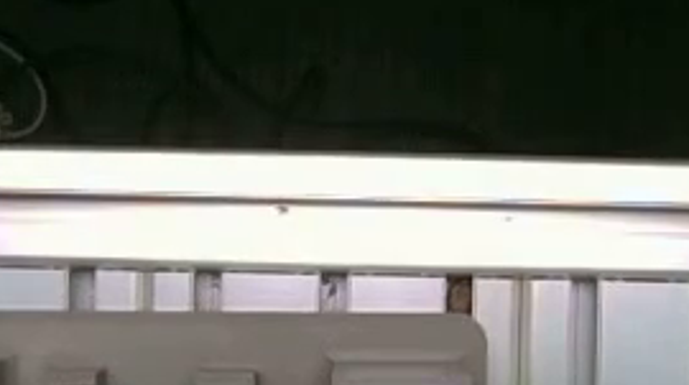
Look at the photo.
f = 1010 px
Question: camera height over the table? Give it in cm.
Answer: The camera is at 32.0 cm.

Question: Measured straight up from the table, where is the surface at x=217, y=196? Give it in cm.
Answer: It's 0.0 cm up.

